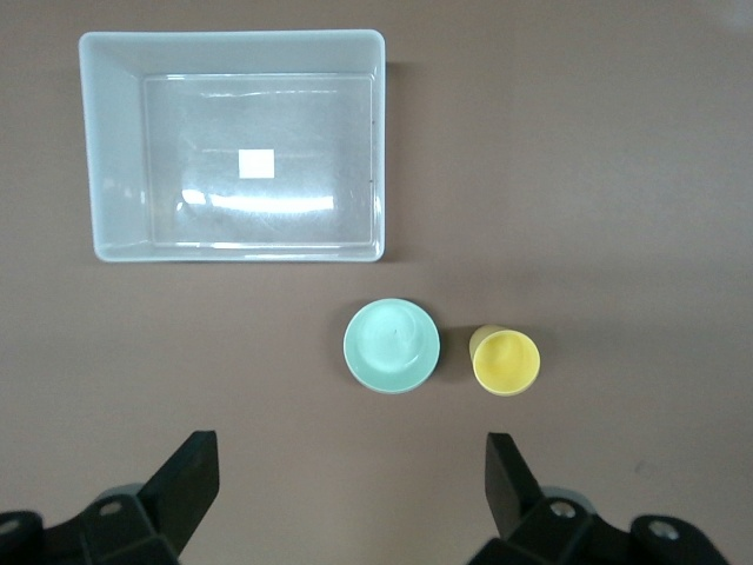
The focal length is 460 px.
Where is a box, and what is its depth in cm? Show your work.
Location: (114, 140)
Edge pixels: (232, 33), (232, 260)
Apparent size = 260 − 33 = 227 px
True size ≈ 25.9 cm
Distance = focal length × true size / apparent size = 460 × 25.9 / 227 = 52.5 cm
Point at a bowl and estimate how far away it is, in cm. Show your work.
Location: (393, 346)
Edge pixels: (344, 346), (440, 346)
Apparent size = 440 − 344 = 96 px
True size ≈ 12.2 cm
Distance = focal length × true size / apparent size = 460 × 12.2 / 96 = 58.5 cm
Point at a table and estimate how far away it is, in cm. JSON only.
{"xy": [352, 449], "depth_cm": 62.2}
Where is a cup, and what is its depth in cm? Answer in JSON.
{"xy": [506, 360], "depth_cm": 57.2}
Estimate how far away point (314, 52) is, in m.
0.50
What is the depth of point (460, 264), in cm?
59.5
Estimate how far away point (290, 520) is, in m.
0.64
